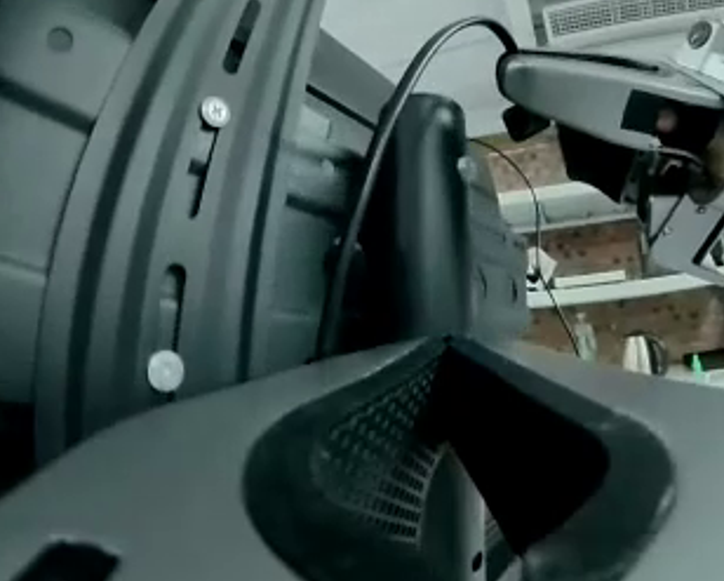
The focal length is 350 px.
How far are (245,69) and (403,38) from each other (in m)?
2.087

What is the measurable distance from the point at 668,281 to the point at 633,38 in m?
1.239

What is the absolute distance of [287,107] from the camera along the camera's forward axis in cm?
14.9

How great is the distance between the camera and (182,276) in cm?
12.3

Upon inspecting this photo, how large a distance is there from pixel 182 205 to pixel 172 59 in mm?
55

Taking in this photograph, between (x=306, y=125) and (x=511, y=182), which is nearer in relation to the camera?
(x=306, y=125)

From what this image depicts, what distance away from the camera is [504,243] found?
32.0cm

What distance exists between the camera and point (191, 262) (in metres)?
0.124

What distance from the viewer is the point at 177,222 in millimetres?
120

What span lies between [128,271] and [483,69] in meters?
2.351

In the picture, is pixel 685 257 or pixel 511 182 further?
pixel 511 182

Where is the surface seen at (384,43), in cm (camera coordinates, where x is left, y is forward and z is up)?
(-7.8, 177.1, 143.2)

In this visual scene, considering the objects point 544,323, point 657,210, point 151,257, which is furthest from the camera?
point 544,323

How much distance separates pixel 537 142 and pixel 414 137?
2.270 metres

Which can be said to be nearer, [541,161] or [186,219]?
[186,219]

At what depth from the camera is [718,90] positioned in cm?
9.1

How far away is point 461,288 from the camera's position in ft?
0.516

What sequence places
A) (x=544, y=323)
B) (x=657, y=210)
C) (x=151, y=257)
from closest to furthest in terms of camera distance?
(x=151, y=257) → (x=657, y=210) → (x=544, y=323)

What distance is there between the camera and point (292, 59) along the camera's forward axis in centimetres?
14.9

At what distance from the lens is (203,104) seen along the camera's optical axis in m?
0.121

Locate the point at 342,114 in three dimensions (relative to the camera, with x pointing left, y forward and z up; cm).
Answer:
(2.4, 31.5, 16.4)

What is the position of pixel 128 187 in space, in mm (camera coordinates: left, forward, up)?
(77, 107, 28)

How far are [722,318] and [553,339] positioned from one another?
94.9cm
